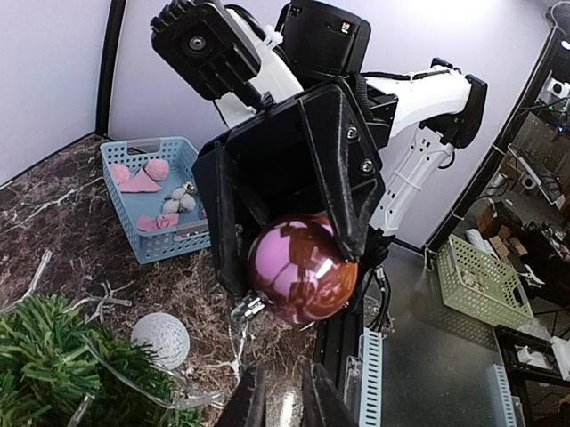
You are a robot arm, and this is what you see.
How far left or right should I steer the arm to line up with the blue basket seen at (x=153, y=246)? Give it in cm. left: 20.2 cm
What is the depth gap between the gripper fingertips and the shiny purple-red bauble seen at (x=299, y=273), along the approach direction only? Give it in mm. approx. 30 mm
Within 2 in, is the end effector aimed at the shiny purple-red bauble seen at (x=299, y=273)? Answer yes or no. yes
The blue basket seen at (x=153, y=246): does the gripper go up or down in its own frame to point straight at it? down
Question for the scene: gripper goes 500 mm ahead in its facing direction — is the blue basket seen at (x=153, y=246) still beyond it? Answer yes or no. no
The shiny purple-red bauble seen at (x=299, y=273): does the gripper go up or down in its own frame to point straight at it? up
